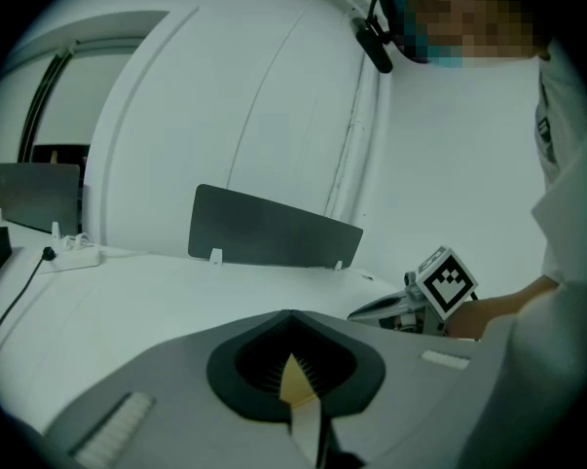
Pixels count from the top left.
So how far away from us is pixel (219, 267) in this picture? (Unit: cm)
45.5 cm
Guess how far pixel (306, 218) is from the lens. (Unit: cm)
58.2 cm
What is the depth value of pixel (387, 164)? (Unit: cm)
84.0 cm
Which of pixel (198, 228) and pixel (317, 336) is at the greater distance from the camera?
pixel (198, 228)
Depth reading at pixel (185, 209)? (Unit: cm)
45.8 cm
